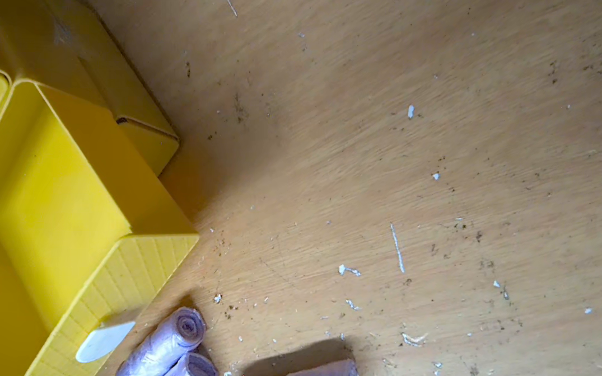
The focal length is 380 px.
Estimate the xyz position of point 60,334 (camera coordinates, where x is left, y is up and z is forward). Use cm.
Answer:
(14.6, -8.3, 20.4)

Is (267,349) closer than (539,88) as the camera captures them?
No

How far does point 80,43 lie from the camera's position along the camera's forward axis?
33.3 centimetres

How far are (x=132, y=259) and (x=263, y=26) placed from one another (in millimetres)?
219

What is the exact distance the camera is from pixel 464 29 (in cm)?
27.0

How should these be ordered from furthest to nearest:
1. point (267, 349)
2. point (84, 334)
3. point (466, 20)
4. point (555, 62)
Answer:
point (267, 349) → point (466, 20) → point (555, 62) → point (84, 334)

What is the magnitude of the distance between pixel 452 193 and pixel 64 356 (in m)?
0.274

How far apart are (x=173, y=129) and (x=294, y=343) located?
222 millimetres

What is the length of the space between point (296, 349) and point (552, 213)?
186 millimetres

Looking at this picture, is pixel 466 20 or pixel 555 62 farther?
pixel 466 20

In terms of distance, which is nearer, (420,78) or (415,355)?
(415,355)

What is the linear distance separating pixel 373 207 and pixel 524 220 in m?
0.088

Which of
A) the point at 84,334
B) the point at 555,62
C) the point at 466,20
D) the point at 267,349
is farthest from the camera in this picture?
the point at 267,349

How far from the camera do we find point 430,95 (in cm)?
27.2

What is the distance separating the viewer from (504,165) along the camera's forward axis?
0.248 metres

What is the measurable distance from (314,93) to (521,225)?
16.5cm

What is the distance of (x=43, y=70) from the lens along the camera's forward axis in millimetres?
250

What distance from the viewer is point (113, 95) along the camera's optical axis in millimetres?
308

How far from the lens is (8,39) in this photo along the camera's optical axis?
0.243 m

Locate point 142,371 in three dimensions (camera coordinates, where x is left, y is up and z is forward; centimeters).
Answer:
(14.2, -15.3, 30.5)

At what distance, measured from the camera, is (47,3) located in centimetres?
34.2

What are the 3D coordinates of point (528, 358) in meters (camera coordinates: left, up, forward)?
(-0.132, -0.095, 0.226)

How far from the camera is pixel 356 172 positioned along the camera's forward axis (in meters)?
0.285
